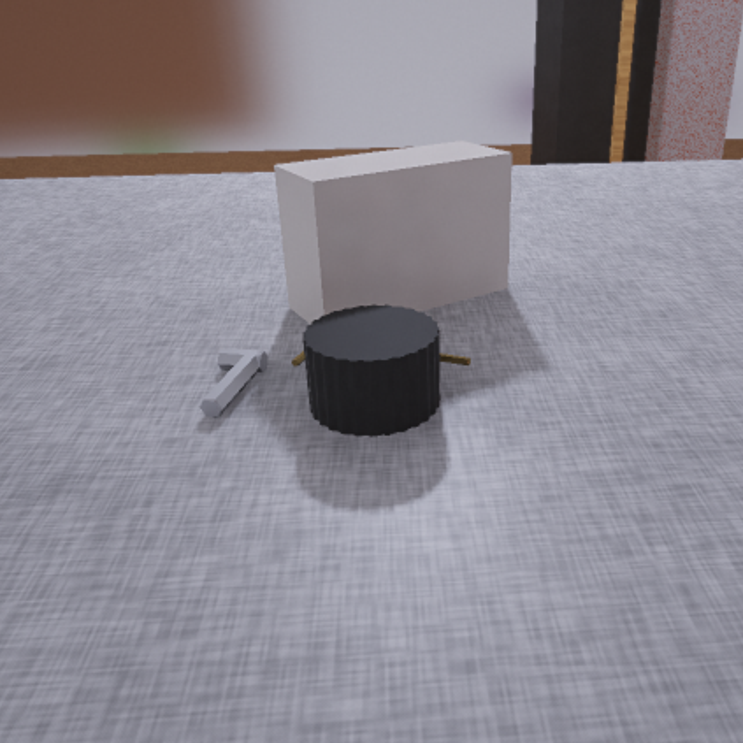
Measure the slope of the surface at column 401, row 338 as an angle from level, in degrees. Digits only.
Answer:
0
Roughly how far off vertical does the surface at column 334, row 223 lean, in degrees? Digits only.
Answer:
0
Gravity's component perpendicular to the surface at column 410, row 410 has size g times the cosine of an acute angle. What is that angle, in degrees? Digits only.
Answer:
90
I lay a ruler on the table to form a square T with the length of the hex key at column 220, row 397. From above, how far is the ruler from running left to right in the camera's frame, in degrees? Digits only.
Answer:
16
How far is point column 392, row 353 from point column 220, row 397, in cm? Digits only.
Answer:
6.9
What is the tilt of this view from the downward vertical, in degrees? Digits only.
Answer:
63
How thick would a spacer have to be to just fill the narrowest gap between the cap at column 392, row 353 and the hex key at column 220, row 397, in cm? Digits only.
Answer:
2.7
